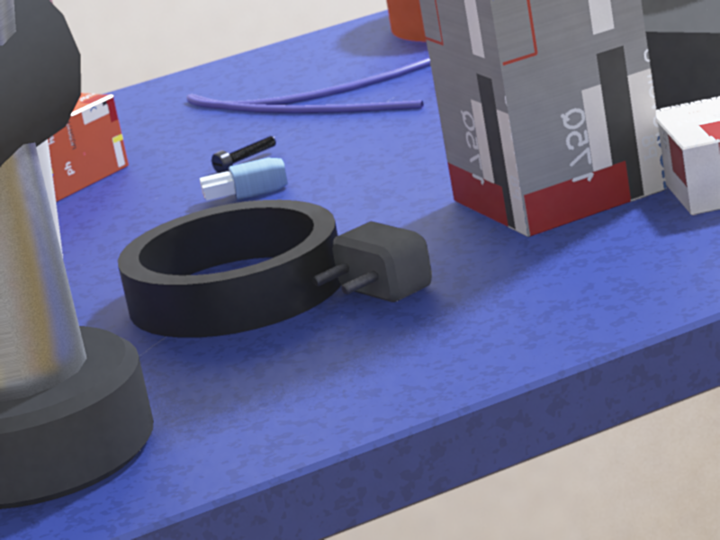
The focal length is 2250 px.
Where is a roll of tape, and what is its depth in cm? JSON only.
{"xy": [232, 291], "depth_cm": 91.5}
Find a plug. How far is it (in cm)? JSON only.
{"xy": [380, 262], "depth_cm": 91.5}
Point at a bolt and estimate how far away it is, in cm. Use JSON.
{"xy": [245, 152], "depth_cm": 112.6}
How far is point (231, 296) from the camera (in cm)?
91.6
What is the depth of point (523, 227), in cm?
96.5
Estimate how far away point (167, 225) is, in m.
0.989
